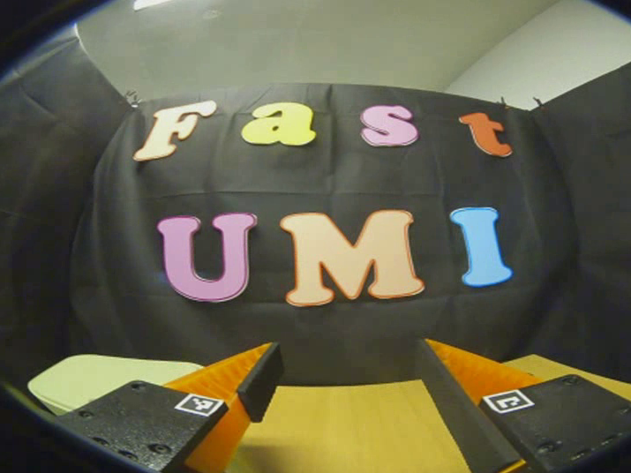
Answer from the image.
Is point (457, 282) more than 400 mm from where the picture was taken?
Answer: yep
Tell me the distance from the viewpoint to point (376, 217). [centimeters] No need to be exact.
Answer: 70
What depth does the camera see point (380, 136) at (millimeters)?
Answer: 812
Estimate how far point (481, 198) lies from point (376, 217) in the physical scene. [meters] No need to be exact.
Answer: 0.33
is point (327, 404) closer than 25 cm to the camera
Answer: nope
